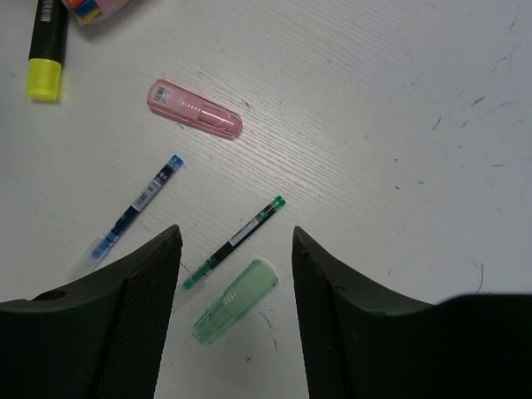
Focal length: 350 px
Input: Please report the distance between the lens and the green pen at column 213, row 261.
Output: Seen from the camera, the green pen at column 213, row 261 lies at a depth of 29.4cm.
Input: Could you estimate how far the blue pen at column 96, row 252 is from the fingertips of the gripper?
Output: The blue pen at column 96, row 252 sits 19.4cm from the gripper's fingertips.
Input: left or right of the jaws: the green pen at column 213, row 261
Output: The lateral correction needed for the green pen at column 213, row 261 is to the left.
